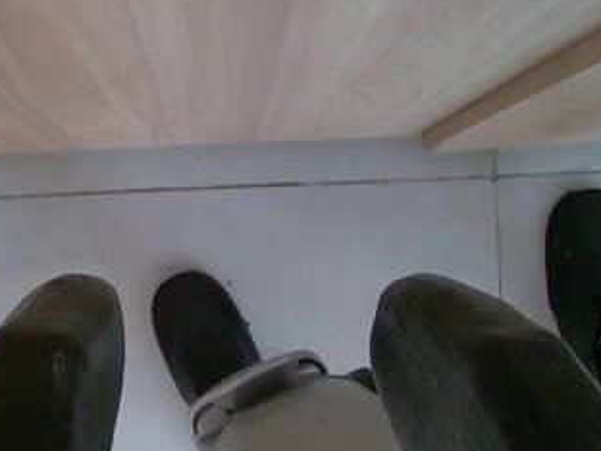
Query: Can you tell how far the spot at (453,318) is from the camera?
Result: 8.6 cm from the camera.
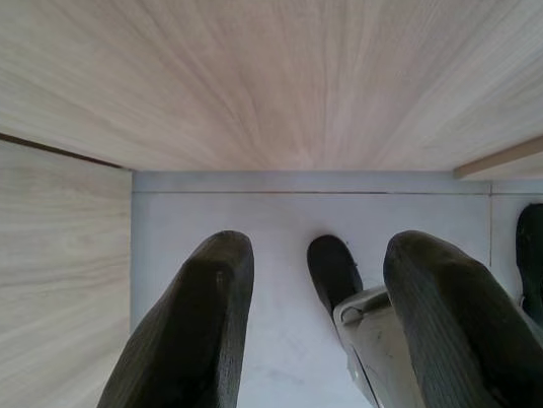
Query: Can you tell how far the spot at (381,59) is from the camera?
Result: 20.7 cm from the camera.
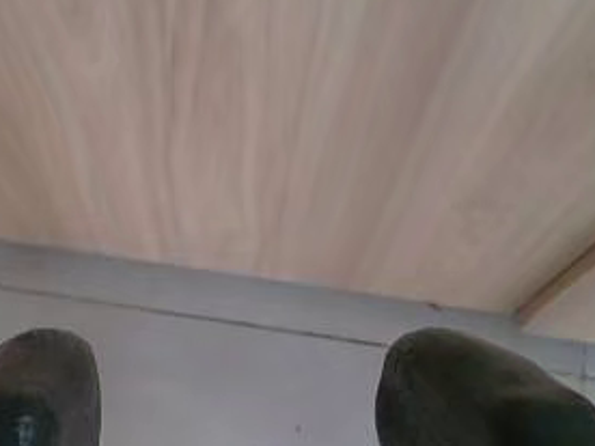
Query: Can you tell how far the spot at (591,442) is from the camera?
Result: 7.2 cm from the camera.
